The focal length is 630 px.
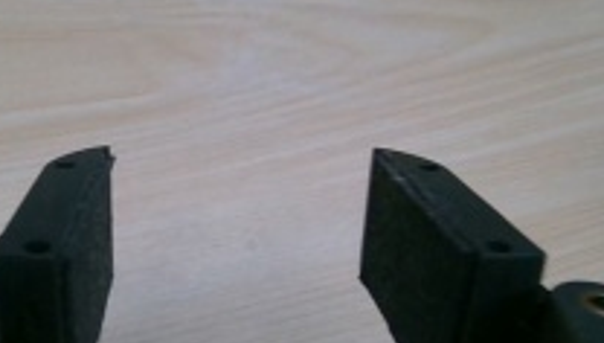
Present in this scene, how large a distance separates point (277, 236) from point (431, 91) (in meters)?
0.08

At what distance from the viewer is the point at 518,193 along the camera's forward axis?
0.20 metres

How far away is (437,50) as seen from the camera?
0.23 meters

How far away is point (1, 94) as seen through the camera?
0.17 meters

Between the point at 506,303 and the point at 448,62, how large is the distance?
15.3 cm

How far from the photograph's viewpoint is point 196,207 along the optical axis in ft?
0.55

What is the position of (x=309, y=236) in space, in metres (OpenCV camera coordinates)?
(0.001, 0.018, 0.171)

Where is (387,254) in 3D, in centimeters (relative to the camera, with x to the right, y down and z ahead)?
(1.3, 1.4, 10.6)

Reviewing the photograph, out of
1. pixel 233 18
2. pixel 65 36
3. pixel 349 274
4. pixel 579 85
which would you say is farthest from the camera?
pixel 579 85

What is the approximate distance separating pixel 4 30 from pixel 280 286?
11.6 centimetres

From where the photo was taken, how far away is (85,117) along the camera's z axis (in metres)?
0.17

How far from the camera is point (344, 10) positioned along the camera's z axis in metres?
0.23

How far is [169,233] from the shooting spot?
0.526 ft

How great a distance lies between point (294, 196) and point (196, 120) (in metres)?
0.04

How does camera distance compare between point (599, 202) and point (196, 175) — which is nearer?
point (196, 175)

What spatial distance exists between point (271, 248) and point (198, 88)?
0.06 meters

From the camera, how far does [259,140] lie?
18.6 centimetres

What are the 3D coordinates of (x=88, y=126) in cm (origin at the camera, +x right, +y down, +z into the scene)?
(-6.1, -1.3, 17.3)

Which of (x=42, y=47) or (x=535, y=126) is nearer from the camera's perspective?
(x=42, y=47)

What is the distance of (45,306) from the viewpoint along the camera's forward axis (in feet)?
0.25

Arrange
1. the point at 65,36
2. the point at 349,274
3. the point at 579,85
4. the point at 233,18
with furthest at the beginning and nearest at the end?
1. the point at 579,85
2. the point at 233,18
3. the point at 65,36
4. the point at 349,274

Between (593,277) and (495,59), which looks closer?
(593,277)

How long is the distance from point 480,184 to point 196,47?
3.80 inches
